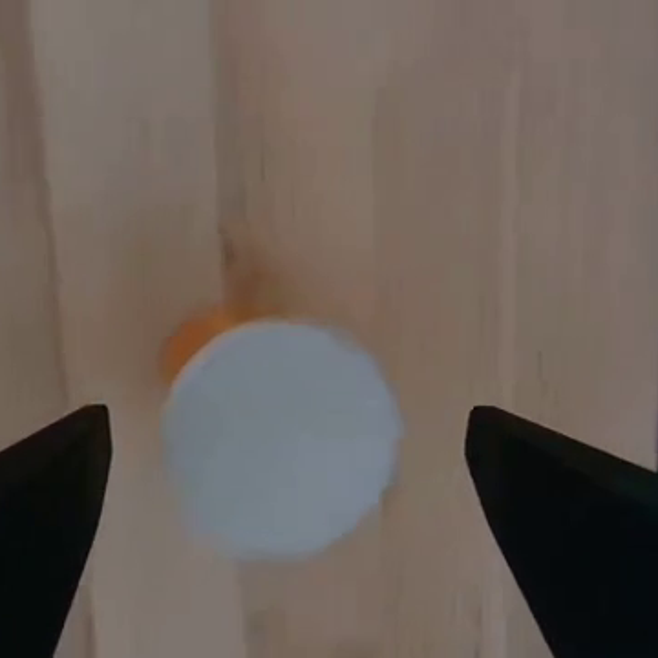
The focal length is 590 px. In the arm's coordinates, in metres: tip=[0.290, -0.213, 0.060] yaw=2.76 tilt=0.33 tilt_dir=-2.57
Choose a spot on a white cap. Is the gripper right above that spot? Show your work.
White cap: pixel (282, 479)
Spot straight below the gripper: (293, 434)
Error right in the picture ≈ -0.002 m
Error up in the picture ≈ -0.009 m
Picture right, in the arm's axes = (cos(yaw), sin(yaw)) = (cos(2.76), sin(2.76)) = (-0.928, 0.372)
Picture up, in the arm's axes = (-sin(yaw), cos(yaw)) = (-0.372, -0.928)
Move = error right × picture right + error up × picture up = -0.002 × (-0.928, 0.372) + (-0.009) × (-0.372, -0.928) = (0.005, 0.008) m
New position = tip + move = (0.290, -0.213) + (0.005, 0.008) = (0.295, -0.205) m
Distance to move = √(0.005² + 0.008²) = 0.009 m
Lined up (within 0.02 m)? 0.009 < 0.02, so yes
